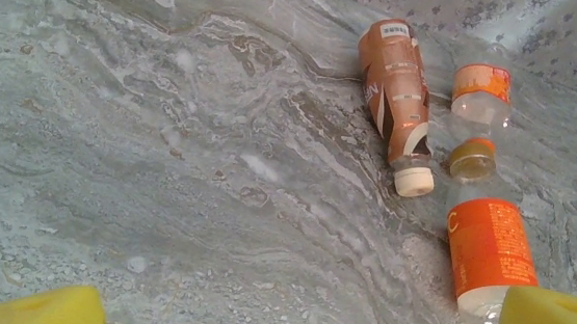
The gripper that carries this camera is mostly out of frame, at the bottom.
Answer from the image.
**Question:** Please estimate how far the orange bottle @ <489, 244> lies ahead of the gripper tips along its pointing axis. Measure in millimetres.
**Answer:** 180

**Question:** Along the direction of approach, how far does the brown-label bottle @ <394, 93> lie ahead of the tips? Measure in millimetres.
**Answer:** 281

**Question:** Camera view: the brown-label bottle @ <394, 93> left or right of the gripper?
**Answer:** right

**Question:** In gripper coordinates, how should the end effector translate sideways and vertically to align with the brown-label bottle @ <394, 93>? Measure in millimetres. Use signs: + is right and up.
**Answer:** (83, -34)

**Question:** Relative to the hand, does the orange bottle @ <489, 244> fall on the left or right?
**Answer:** right

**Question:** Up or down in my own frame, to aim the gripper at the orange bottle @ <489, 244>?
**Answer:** down

